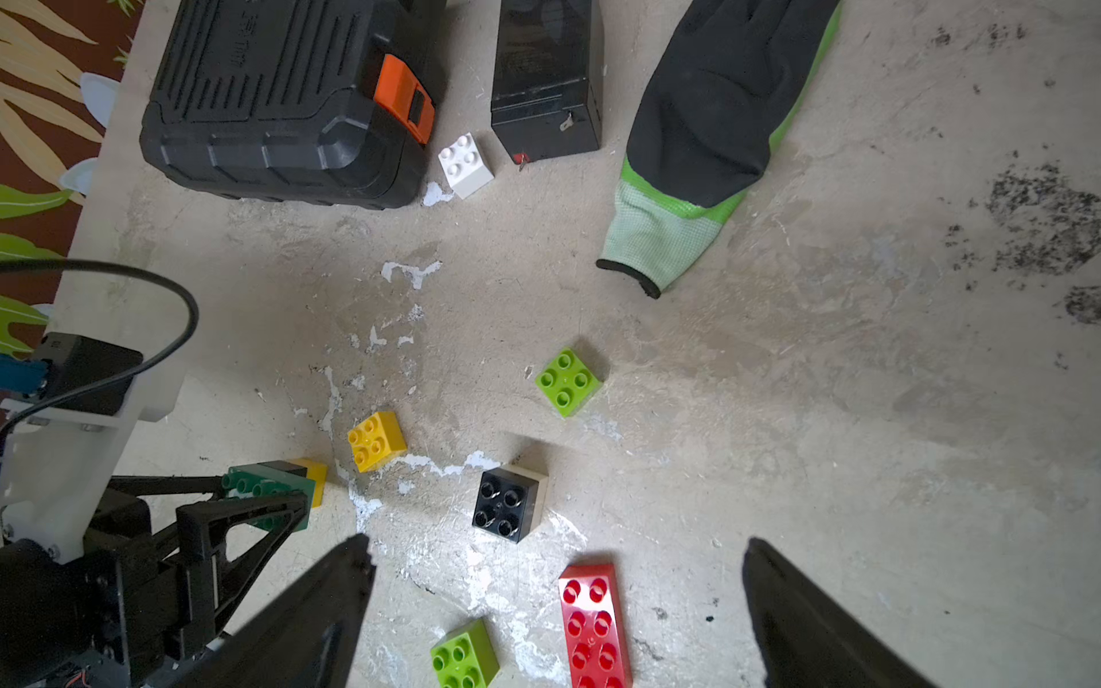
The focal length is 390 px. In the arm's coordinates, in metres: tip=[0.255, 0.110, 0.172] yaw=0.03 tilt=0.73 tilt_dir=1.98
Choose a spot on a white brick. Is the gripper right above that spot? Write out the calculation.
White brick: pixel (465, 164)
Going straight down, the gripper lands at: (631, 480)
Gap right in the image: about -0.116 m
Gap up in the image: about 0.219 m
Image right, in the arm's axes = (cos(yaw), sin(yaw)) = (cos(0.03), sin(0.03)) = (1.000, 0.030)
Image up, in the arm's axes = (-sin(yaw), cos(yaw)) = (-0.030, 1.000)
Move = gap right * image right + gap up * image up = -0.116 * (1.000, 0.030) + 0.219 * (-0.030, 1.000) = (-0.123, 0.216) m
Goal = tip + move = (0.255, 0.110) + (-0.123, 0.216) = (0.132, 0.326) m
Length of the move = sqrt((-0.123)^2 + 0.216^2) = 0.249 m
Lined up (within 0.02 m)? 0.249 >= 0.02, so no
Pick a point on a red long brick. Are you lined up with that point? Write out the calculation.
Red long brick: pixel (594, 626)
Going straight down, the gripper lands at: (631, 480)
Gap right in the image: about -0.021 m
Gap up in the image: about -0.072 m
Image right, in the arm's axes = (cos(yaw), sin(yaw)) = (cos(0.03), sin(0.03)) = (1.000, 0.030)
Image up, in the arm's axes = (-sin(yaw), cos(yaw)) = (-0.030, 1.000)
Move = gap right * image right + gap up * image up = -0.021 * (1.000, 0.030) + (-0.072) * (-0.030, 1.000) = (-0.019, -0.073) m
Goal = tip + move = (0.255, 0.110) + (-0.019, -0.073) = (0.236, 0.037) m
Length of the move = sqrt((-0.019)^2 + (-0.073)^2) = 0.075 m
Lined up (within 0.02 m)? 0.075 >= 0.02, so no
